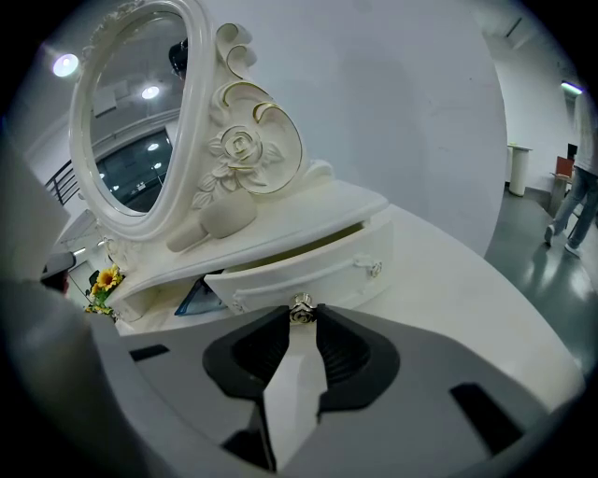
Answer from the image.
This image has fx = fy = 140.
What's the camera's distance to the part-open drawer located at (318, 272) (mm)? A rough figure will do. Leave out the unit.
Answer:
108
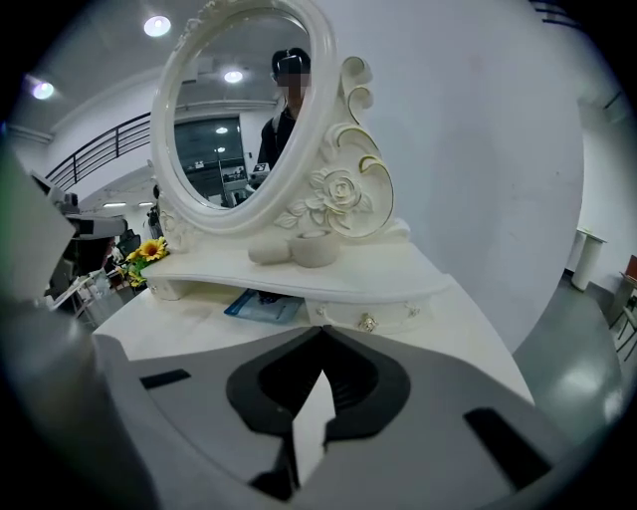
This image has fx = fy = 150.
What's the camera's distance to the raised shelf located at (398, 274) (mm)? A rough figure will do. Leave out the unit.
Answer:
173
